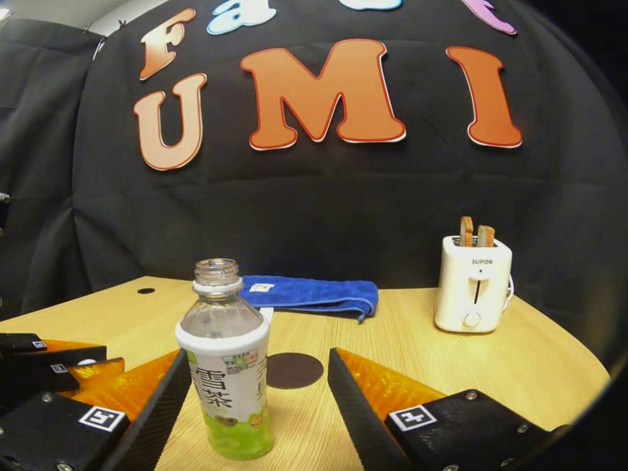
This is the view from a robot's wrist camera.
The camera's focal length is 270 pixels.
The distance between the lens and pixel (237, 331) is 0.140 m.
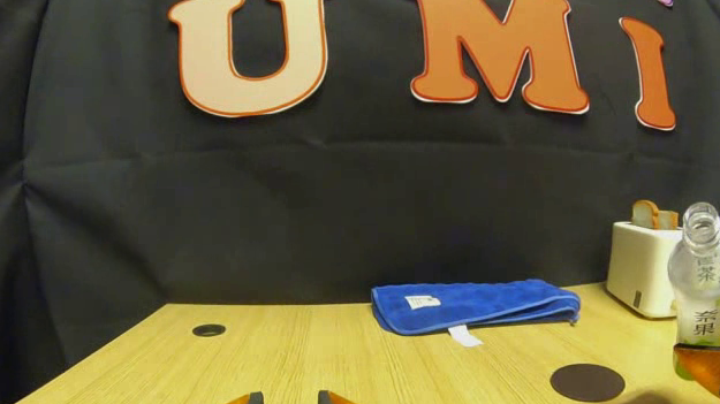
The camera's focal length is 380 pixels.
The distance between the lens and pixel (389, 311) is 0.599 m.
